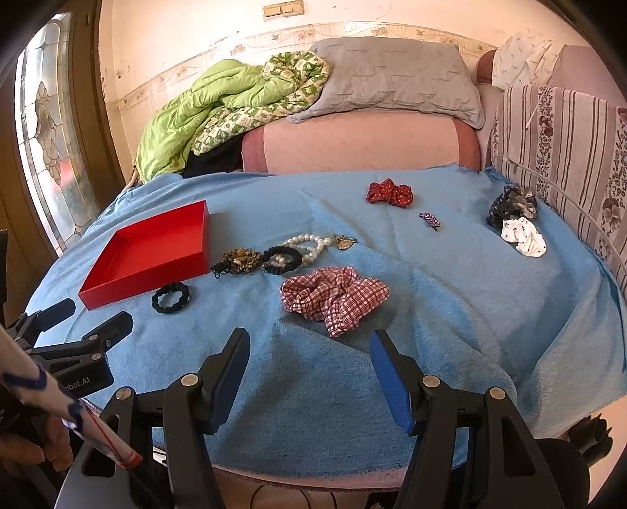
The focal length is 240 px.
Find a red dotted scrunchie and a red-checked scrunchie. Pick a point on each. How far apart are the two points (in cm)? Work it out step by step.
Red dotted scrunchie: pixel (390, 194), depth ≈ 41.8 cm
Red-checked scrunchie: pixel (333, 298), depth ≈ 21.2 cm
Gap across the image ≈ 21.2 cm
Depth gap = 41.8 - 21.2 = 20.6 cm
Straight-line distance = sqrt(gap across the image^2 + depth gap^2) = sqrt(21.2^2 + 20.6^2) = 29.6 cm
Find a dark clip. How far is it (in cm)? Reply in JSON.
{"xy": [511, 206], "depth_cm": 33.5}
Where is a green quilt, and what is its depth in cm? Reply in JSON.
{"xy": [220, 106], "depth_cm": 70.7}
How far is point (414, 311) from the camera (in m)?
0.222
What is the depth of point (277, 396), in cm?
17.1
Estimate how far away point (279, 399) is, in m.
0.169
